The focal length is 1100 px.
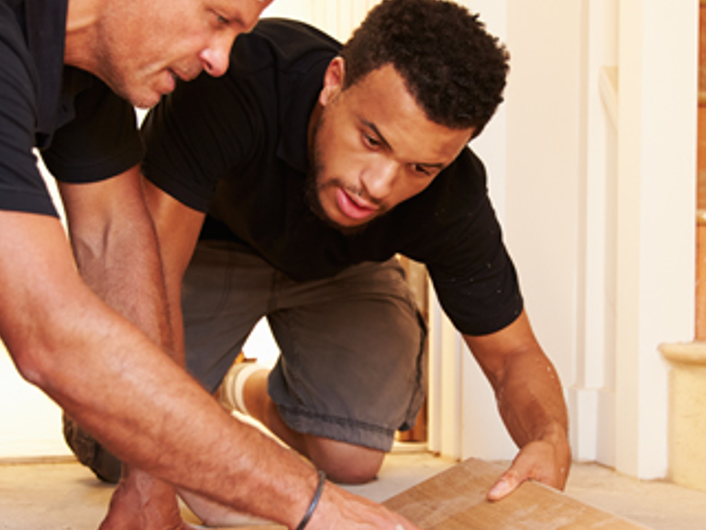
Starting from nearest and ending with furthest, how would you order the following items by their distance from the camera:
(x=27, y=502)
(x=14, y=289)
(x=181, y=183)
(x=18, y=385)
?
1. (x=14, y=289)
2. (x=181, y=183)
3. (x=27, y=502)
4. (x=18, y=385)

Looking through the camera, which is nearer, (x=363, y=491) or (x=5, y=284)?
(x=5, y=284)

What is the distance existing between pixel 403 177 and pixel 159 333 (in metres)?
0.43

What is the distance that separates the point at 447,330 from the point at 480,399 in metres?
0.19

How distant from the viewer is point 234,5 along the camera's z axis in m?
1.35

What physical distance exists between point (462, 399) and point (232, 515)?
33.0 inches

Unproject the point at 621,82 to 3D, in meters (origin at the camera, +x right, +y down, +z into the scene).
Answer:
(0.63, -0.43, 2.57)

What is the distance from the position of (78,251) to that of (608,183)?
4.95 ft

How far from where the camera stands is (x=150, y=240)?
1.66 metres

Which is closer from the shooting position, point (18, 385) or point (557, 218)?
point (557, 218)

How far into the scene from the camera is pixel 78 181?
163 cm

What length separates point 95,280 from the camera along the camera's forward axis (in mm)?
1621

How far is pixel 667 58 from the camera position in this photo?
248cm

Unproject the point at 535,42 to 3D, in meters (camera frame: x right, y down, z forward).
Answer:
(0.46, -0.56, 2.73)

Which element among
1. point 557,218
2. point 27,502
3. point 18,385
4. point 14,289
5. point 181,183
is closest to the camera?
point 14,289

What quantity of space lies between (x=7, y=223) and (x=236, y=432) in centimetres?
31

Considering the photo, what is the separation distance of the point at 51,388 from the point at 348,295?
4.59ft

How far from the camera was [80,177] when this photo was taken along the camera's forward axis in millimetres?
1622

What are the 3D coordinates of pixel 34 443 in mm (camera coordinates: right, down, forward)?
(-850, 476, 3024)

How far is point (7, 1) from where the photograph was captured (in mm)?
1237

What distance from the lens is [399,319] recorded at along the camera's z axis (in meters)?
2.52

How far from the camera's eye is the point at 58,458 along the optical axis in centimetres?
283
